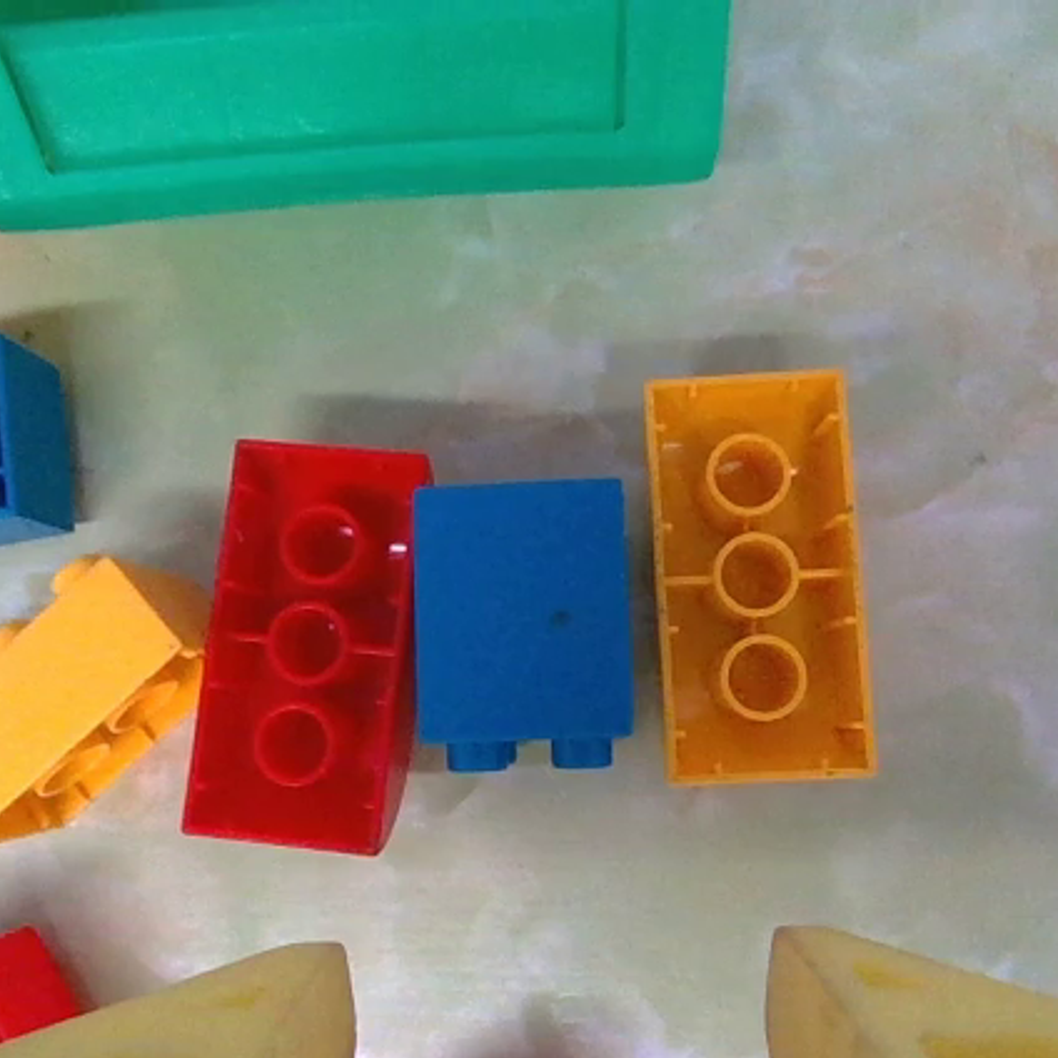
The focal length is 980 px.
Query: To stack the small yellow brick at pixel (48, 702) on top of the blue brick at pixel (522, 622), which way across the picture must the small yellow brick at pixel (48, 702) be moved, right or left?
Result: right
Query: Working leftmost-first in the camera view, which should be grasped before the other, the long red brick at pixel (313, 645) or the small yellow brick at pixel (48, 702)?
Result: the small yellow brick
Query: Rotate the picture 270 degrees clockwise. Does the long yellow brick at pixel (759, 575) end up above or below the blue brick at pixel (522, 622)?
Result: above
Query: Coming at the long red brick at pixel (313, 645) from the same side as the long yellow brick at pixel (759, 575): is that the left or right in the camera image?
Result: right
